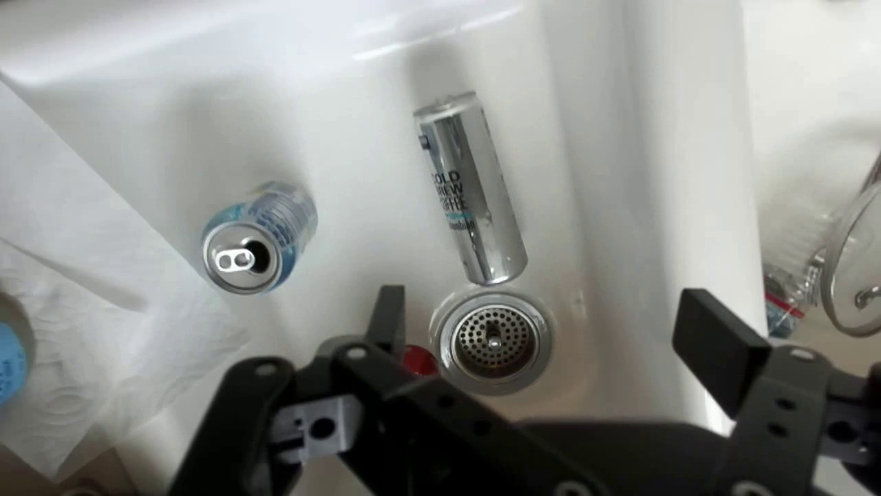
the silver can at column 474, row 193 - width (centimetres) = 6
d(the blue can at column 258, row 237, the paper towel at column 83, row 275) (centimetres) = 10
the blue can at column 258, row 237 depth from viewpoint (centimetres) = 34
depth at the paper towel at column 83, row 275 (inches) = 11
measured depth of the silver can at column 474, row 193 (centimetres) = 41
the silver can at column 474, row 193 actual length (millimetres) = 160
